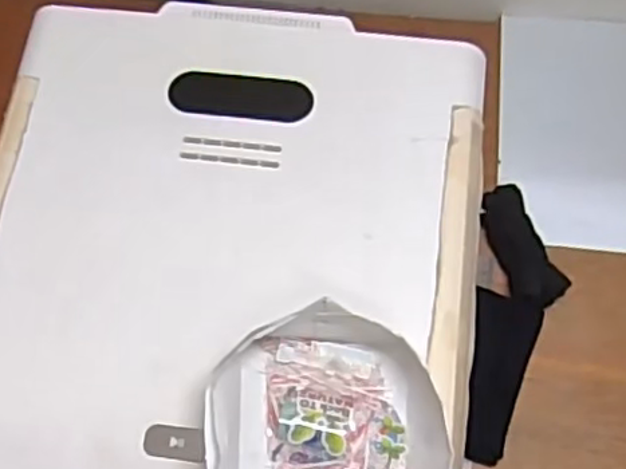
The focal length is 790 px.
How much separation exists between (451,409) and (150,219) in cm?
27.9

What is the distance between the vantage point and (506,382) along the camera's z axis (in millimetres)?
748

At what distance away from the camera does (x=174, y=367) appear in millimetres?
573

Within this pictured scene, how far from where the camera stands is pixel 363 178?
2.154ft

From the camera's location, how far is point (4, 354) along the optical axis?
574 mm

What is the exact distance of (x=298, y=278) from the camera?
61.4 centimetres

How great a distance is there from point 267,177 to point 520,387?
316 mm

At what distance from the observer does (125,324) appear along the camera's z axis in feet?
1.933

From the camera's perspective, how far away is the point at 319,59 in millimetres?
708

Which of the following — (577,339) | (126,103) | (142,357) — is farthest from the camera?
(577,339)

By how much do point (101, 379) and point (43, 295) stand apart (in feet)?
0.272

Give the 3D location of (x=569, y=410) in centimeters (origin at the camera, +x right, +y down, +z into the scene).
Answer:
(23.7, 16.5, 73.6)

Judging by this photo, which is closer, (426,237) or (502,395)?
(426,237)

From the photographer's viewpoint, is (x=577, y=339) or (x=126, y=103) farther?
(x=577, y=339)

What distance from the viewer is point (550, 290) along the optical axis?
0.776 metres

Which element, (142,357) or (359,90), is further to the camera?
(359,90)

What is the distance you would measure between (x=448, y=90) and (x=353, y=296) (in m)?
0.206

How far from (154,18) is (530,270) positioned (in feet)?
1.391

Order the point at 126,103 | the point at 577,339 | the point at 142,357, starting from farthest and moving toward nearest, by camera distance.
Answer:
the point at 577,339
the point at 126,103
the point at 142,357

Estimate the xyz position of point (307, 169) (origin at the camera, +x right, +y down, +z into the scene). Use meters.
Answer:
(-0.005, -0.051, 0.660)

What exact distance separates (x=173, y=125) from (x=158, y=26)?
0.104 meters

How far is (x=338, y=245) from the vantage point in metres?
0.627

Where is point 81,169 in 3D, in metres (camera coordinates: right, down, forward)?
(-0.193, -0.053, 0.655)
